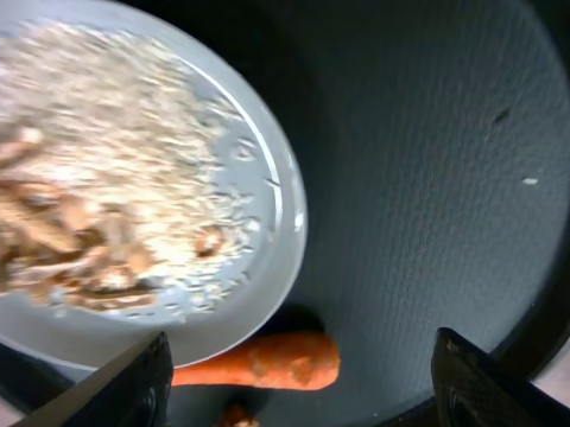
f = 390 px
With respect to the image's vertical axis, is the large round black tray at (435, 178) displaced down or up from the orange carrot at (274, 363)? Up
Is the orange carrot at (274, 363) to the right of the large round black tray at (435, 178) or to the left of it, in the image? Left
